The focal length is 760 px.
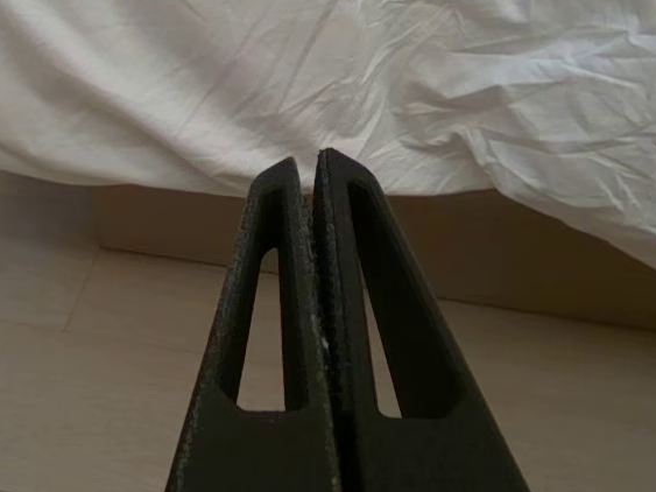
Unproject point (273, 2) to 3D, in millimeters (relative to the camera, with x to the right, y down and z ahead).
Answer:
(-39, -174, 540)

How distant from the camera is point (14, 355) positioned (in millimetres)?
863

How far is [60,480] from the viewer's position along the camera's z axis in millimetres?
770

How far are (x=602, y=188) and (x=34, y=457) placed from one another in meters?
0.610

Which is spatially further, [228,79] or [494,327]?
[494,327]

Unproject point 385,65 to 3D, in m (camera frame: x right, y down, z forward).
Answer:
(0.043, -0.140, 0.596)

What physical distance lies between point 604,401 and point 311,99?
52.5cm

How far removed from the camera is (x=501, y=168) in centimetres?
58.5

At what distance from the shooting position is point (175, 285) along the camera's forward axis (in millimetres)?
946

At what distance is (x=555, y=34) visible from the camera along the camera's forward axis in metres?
0.523

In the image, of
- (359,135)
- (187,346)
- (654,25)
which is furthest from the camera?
(187,346)

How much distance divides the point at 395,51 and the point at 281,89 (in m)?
0.092

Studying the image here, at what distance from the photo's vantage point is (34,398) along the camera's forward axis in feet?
2.721

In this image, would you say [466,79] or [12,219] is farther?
[12,219]

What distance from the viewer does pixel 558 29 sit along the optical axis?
52.1 centimetres

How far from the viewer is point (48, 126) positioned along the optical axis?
609 mm

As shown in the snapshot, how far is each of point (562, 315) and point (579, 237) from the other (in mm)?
145
